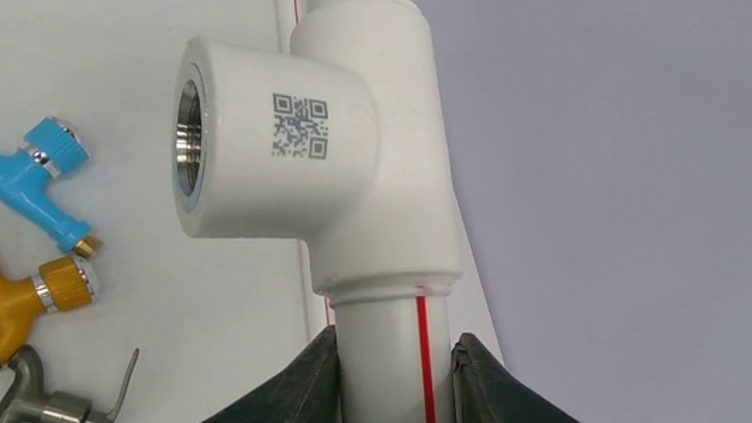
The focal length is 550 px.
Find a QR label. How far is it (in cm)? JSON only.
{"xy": [300, 117], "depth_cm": 9.6}
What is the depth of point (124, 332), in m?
0.433
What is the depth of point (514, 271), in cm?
65.9
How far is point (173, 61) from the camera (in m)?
0.493
